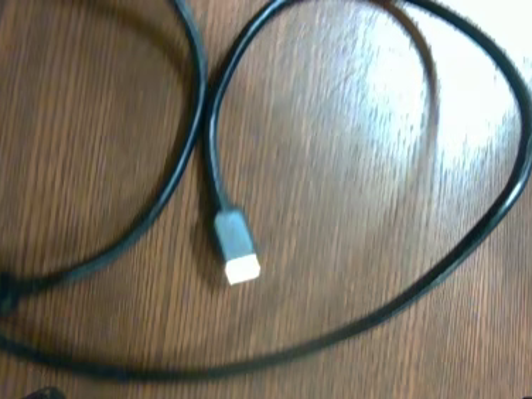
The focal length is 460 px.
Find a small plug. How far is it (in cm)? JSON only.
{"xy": [231, 225], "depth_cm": 17.7}
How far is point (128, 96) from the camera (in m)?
0.180
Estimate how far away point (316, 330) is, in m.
0.189
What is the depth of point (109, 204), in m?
0.176
